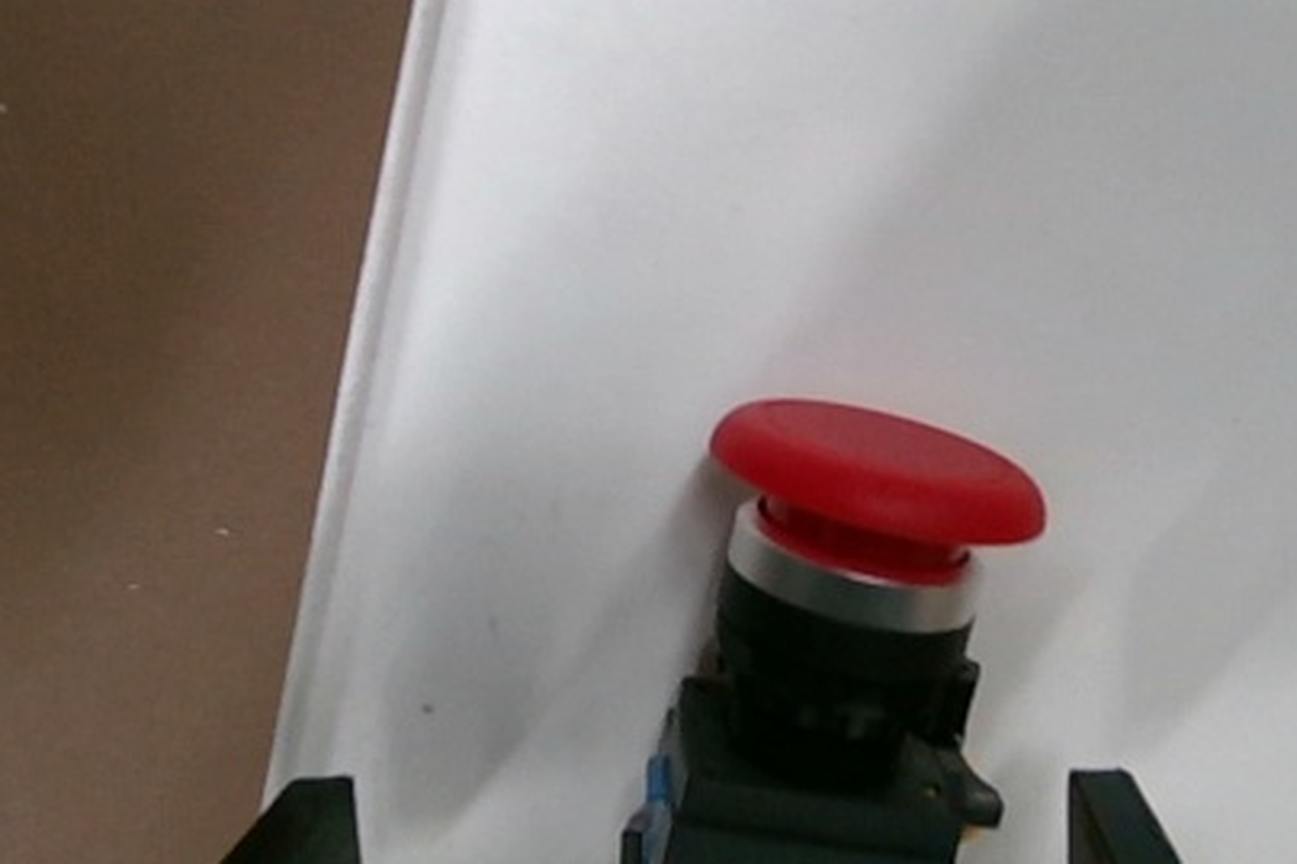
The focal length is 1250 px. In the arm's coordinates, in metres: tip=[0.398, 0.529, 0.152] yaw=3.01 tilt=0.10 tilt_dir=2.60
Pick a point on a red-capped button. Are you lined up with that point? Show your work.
Red-capped button: pixel (839, 772)
Spot straight below the gripper: (712, 798)
Gap right in the picture ≈ 0.013 m
Gap up in the picture ≈ 0.017 m
Picture right, in the arm's axes = (cos(yaw), sin(yaw)) = (cos(3.01), sin(3.01)) = (-0.991, 0.131)
Picture up, in the arm's axes = (-sin(yaw), cos(yaw)) = (-0.131, -0.991)
Move = gap right * picture right + gap up * picture up = 0.013 * (-0.991, 0.131) + 0.017 * (-0.131, -0.991) = (-0.015, -0.015) m
Goal = tip + move = (0.398, 0.529) + (-0.015, -0.015) = (0.383, 0.514) m
Distance to move = sqrt((-0.015)^2 + (-0.015)^2) = 0.021 m
Lined up (within 0.02 m)? 0.021 >= 0.02, so no
